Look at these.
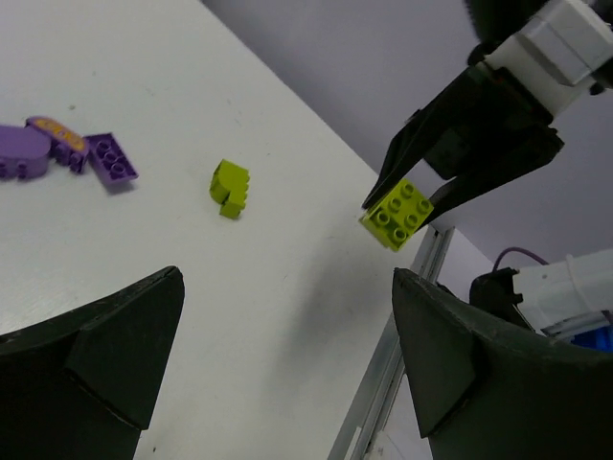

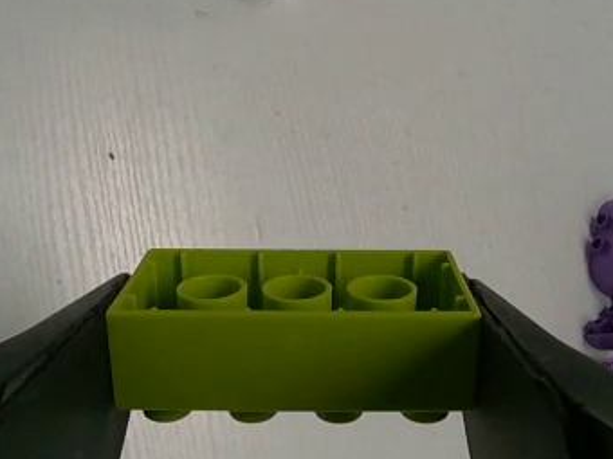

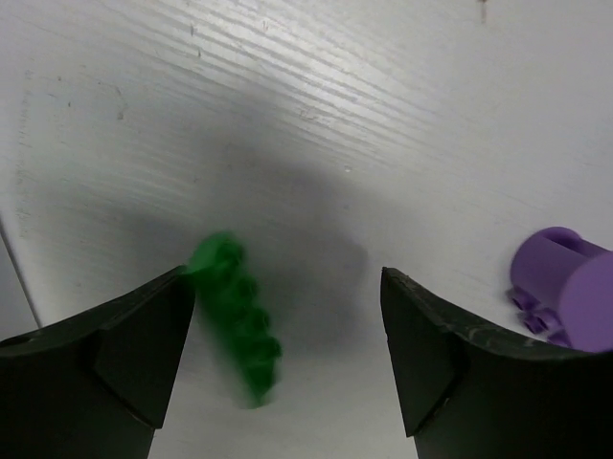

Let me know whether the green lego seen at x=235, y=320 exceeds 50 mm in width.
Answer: Nope
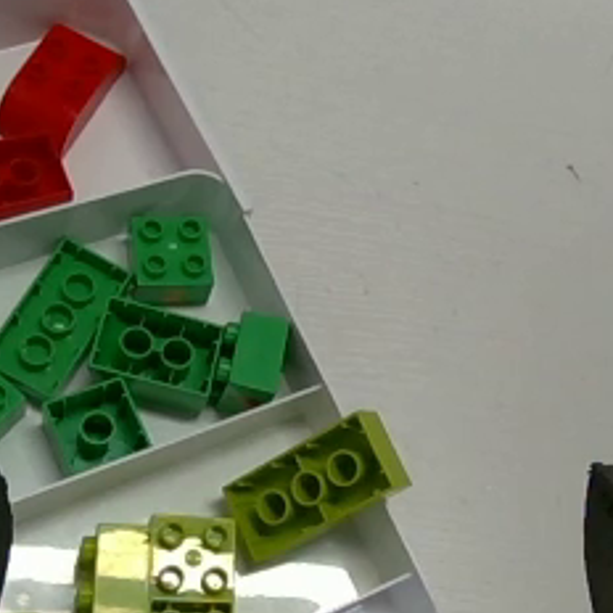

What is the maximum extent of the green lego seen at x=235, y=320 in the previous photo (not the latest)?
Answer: About 68 mm, I think.
